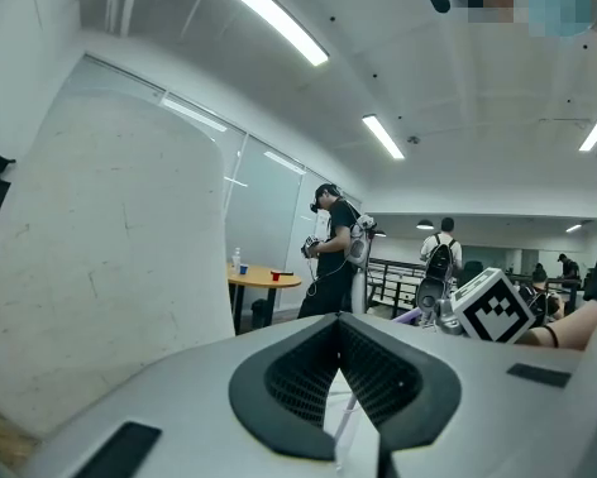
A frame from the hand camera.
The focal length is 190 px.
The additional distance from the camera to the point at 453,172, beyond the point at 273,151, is 0.45 m.
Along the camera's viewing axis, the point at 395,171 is 3.98 m out.
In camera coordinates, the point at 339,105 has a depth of 2.81 m.
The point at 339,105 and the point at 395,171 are 2.13 m apart.
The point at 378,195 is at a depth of 4.19 m.
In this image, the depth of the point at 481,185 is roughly 2.64 m.
